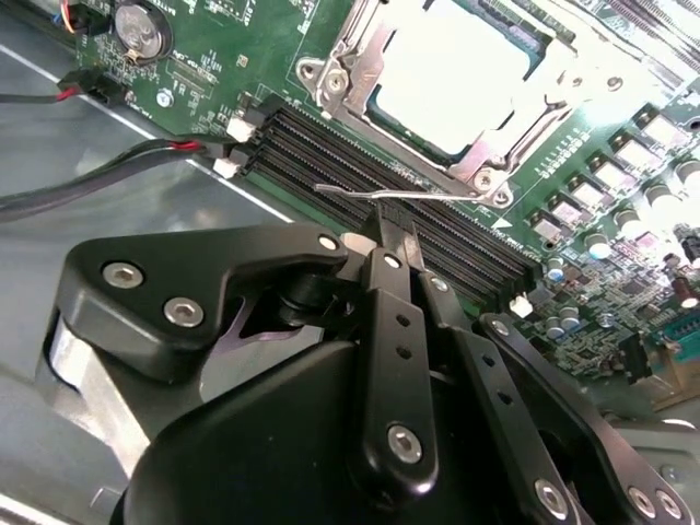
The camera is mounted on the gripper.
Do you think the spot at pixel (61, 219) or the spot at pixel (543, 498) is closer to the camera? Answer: The spot at pixel (543, 498).
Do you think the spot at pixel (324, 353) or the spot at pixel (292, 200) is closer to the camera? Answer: The spot at pixel (324, 353).
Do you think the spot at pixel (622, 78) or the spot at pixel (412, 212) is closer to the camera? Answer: The spot at pixel (622, 78).
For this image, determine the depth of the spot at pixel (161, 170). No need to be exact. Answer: Around 19 cm.
